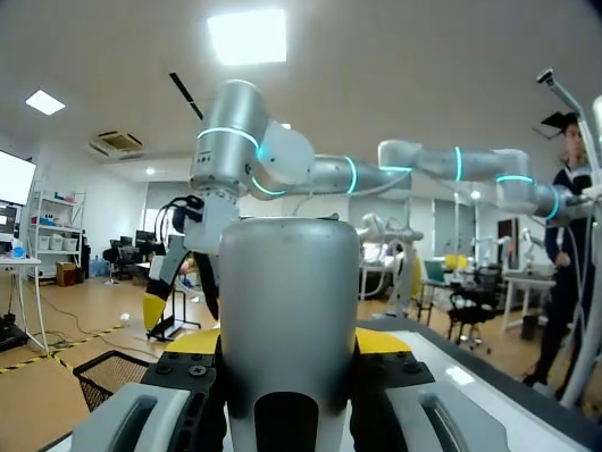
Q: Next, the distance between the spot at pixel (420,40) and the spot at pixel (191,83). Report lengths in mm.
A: 2255
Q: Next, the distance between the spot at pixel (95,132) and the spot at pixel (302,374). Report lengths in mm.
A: 4416
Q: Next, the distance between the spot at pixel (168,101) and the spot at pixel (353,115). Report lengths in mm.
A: 2290
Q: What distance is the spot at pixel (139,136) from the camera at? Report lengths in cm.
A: 306.9
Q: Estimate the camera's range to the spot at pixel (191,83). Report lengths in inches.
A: 80.2
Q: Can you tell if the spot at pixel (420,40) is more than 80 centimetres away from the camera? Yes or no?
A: yes
